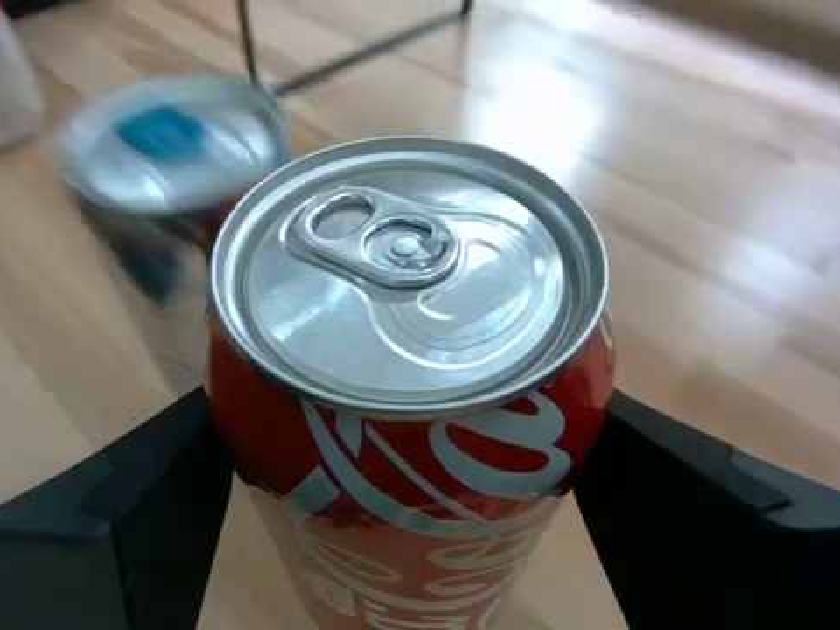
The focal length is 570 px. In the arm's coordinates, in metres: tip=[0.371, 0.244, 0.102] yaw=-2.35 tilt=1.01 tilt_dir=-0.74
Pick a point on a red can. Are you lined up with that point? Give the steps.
Red can: pixel (410, 378)
Where the gripper would land if lowered straight down: (417, 410)
Error right in the image ~ -0.002 m
Error up in the image ~ -0.014 m (measured parallel to the ground, though from here the point appears above the landing spot)
Image right, in the arm's axes = (cos(yaw), sin(yaw)) = (cos(-2.35), sin(-2.35)) = (-0.703, -0.711)
Image up, in the arm's axes = (-sin(yaw), cos(yaw)) = (0.711, -0.703)
Move = error right * image right + error up * image up = -0.002 * (-0.703, -0.711) + (-0.014) * (0.711, -0.703) = (-0.009, 0.011) m
New position = tip + move = (0.371, 0.244) + (-0.009, 0.011) = (0.362, 0.255) m
Distance to move = sqrt((-0.009)**2 + 0.011**2) = 0.014 m
Lined up (within 0.02 m)? 0.014 < 0.02, so yes
